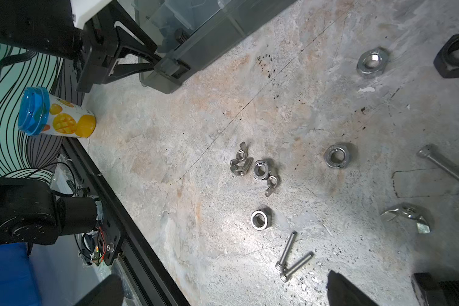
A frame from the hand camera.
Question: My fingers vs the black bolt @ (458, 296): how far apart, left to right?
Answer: That's 14.7 cm right.

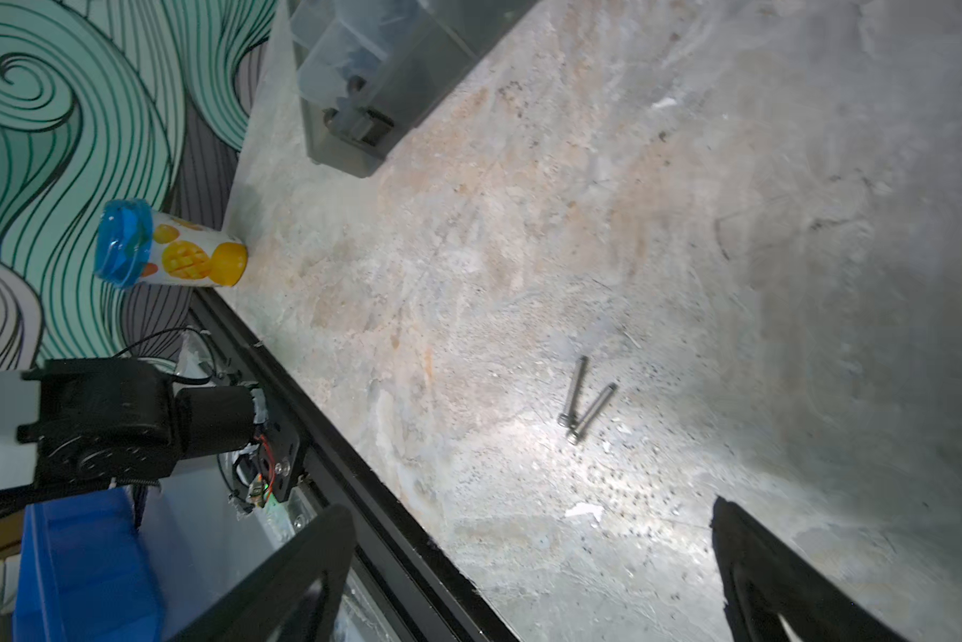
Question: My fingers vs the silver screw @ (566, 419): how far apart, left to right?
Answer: That's 2.3 cm right.

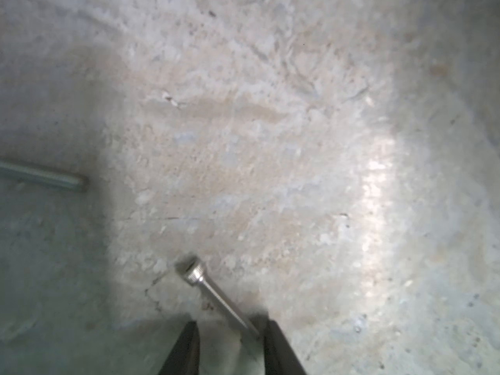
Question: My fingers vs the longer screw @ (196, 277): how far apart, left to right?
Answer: That's 1.3 cm left.

